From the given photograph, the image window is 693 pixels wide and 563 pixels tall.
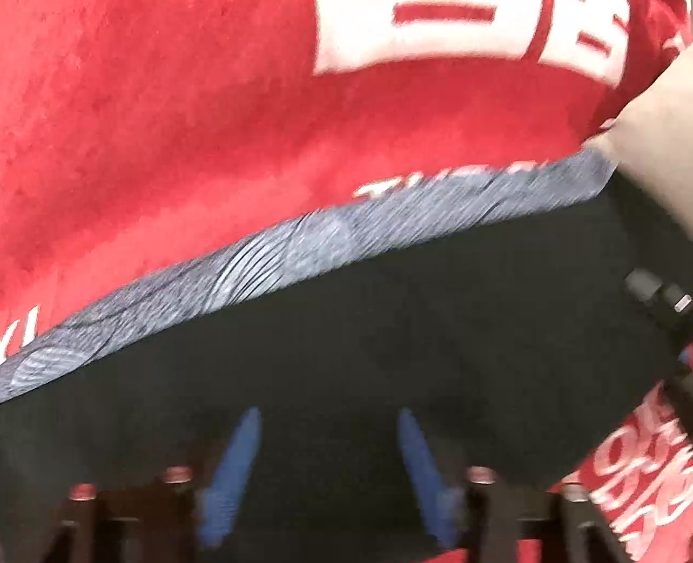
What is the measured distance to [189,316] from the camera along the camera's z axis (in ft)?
0.472

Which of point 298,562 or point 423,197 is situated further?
point 423,197

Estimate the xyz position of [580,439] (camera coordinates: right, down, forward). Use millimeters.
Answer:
(109, 67, 112)

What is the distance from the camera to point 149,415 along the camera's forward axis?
0.402 feet

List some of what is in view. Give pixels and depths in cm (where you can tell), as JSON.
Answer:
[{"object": "dark pants", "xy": [352, 345], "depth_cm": 13.7}, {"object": "pale cloth", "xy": [676, 134]}, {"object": "blue-grey patterned band", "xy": [271, 269]}, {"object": "red blanket", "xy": [136, 118]}]

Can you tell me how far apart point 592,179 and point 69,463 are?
0.377 metres

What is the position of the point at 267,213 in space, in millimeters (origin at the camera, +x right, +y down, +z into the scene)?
(-51, -45, 211)

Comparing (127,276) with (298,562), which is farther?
(127,276)

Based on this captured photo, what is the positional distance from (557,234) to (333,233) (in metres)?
0.133

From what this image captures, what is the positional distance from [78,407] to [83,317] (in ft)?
0.162

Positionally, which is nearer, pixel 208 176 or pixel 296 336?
pixel 296 336

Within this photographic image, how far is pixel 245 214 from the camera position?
0.210 metres

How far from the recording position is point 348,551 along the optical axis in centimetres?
9.4

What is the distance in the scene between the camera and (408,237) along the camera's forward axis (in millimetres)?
160

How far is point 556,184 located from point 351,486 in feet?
0.694

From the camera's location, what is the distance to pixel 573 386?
12.5 centimetres

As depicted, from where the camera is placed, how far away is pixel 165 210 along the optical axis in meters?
0.209

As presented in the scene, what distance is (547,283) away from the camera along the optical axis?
15.3 centimetres
